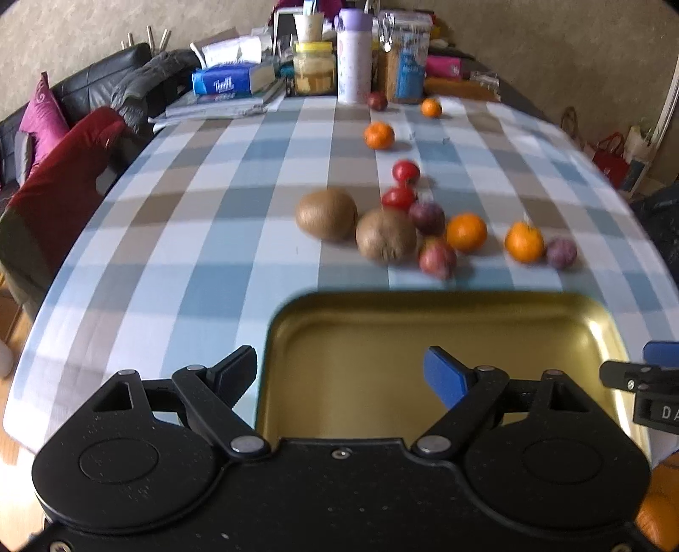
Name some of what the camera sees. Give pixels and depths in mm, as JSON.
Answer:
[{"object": "fruits", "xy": [384, 240], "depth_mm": 261}, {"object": "gold tray", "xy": [425, 310], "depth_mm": 247}]

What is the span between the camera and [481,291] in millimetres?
233

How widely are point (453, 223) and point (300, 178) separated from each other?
0.196 meters

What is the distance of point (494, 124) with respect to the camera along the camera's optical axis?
1.640ft

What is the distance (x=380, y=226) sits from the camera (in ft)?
0.861

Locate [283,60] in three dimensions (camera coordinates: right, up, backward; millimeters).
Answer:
(-154, 565, -676)

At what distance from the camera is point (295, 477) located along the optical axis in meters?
0.051

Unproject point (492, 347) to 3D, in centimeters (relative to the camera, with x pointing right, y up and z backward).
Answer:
(12.3, -5.8, -23.5)

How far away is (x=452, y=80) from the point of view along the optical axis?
636mm

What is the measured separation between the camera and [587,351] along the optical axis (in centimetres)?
22.6

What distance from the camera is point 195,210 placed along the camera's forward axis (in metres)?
0.348

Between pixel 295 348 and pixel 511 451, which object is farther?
pixel 295 348

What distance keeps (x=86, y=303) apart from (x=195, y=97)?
21.14 inches

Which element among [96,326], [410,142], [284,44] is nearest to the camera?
[96,326]

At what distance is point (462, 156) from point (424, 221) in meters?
0.202

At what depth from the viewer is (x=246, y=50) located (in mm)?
522

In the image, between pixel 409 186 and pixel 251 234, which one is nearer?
pixel 251 234

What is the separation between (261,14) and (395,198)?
1.570 metres
